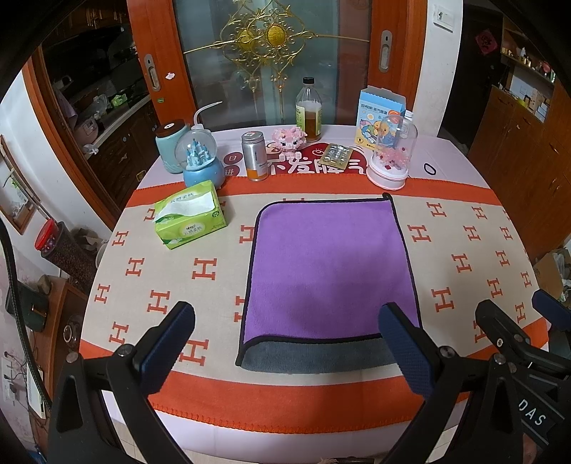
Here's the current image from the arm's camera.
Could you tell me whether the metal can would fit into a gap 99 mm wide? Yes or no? Yes.
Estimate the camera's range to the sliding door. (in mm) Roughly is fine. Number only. 526
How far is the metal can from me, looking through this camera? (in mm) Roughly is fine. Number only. 456
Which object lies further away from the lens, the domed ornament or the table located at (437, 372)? domed ornament
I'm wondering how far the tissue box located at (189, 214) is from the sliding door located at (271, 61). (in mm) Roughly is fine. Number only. 564
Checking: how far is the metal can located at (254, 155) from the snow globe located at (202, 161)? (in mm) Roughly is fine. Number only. 120
